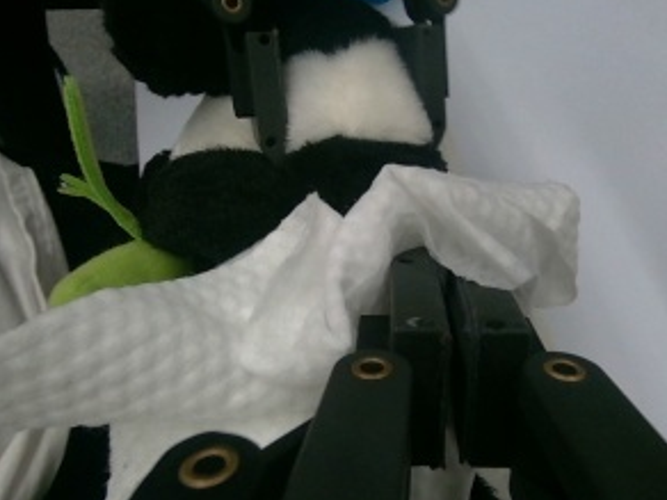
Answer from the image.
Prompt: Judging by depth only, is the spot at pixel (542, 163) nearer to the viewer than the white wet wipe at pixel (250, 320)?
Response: No

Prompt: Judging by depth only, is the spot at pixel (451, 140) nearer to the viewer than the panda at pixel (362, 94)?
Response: No

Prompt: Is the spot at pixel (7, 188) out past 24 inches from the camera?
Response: No

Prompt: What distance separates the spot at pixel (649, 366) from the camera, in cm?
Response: 21.7 centimeters

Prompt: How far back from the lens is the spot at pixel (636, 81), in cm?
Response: 32.1 centimeters

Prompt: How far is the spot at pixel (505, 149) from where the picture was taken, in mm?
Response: 297 millimeters

